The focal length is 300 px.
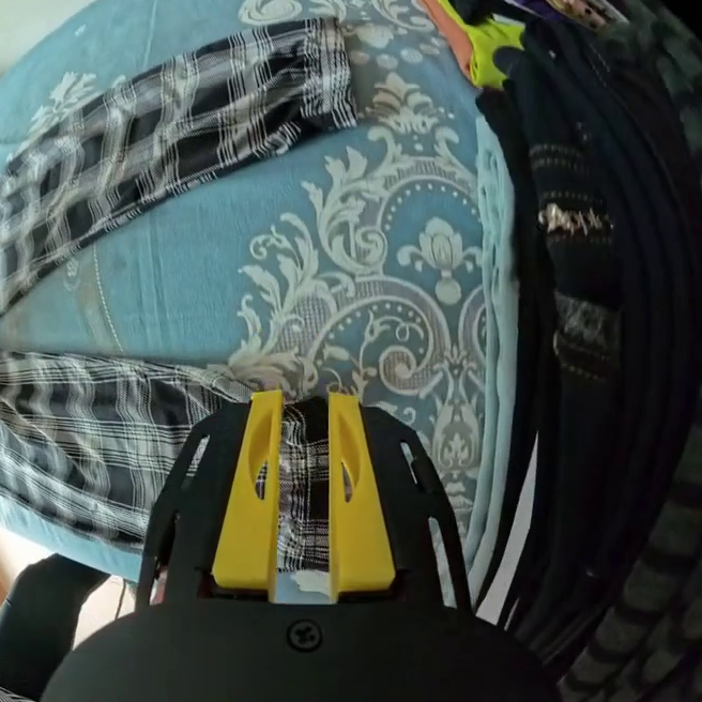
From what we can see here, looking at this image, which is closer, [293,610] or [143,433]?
[293,610]

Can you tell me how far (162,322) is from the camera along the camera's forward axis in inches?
8.28

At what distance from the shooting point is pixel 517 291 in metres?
0.17

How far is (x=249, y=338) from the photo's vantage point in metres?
0.21

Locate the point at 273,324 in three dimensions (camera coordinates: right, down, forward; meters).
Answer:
(-0.055, -0.020, 0.210)

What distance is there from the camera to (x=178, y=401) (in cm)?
20.8

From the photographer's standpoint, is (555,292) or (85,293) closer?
(555,292)

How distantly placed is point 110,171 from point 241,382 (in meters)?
0.24

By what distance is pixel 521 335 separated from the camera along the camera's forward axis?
16.3 cm

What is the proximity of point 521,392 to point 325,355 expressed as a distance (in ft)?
0.42

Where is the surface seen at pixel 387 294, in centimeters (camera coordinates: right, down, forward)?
(2.6, -3.9, 20.9)

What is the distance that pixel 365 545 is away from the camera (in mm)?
60

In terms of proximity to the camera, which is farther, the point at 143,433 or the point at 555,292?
the point at 143,433

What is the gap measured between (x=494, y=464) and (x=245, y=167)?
28.0 centimetres

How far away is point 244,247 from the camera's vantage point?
0.680 feet

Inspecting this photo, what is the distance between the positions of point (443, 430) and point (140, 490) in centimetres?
27.5

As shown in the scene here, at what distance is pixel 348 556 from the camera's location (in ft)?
0.19

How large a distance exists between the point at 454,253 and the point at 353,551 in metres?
0.20

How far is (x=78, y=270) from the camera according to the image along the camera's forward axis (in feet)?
0.68

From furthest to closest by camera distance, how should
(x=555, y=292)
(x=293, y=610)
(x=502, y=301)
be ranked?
(x=502, y=301)
(x=555, y=292)
(x=293, y=610)

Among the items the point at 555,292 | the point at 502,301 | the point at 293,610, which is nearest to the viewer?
the point at 293,610

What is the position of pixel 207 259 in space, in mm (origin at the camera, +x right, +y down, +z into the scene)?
(-106, -73, 208)

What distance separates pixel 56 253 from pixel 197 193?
17.7cm
